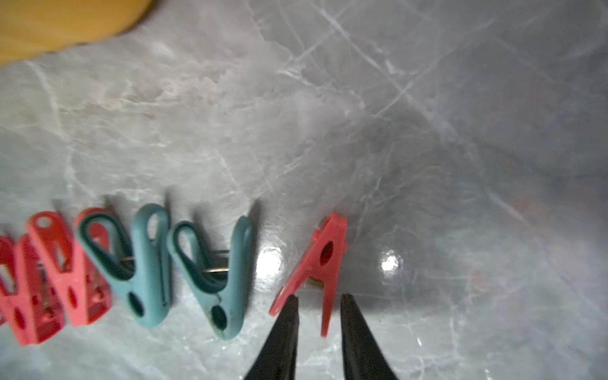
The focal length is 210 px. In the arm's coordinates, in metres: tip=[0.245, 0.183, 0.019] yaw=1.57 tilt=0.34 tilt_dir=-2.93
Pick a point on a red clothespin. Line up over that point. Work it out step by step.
Red clothespin: pixel (324, 260)
Where the gripper would land: (315, 290)
Error right in the picture ≈ 0.004 m
Error up in the picture ≈ 0.018 m
Picture right, in the arm's axes = (cos(yaw), sin(yaw)) = (cos(1.57), sin(1.57)) = (0.001, 1.000)
Picture up, in the arm's axes = (-sin(yaw), cos(yaw)) = (-1.000, 0.001)
Move = error right · picture right + error up · picture up = 0.004 · (0.001, 1.000) + 0.018 · (-1.000, 0.001) = (-0.018, 0.004) m
Goal = tip + move = (0.245, 0.183) + (-0.018, 0.004) = (0.227, 0.187) m
Length of the move = √((-0.018)² + 0.004²) = 0.018 m
Lined up before moving (within 0.02 m)? 0.018 < 0.02, so yes
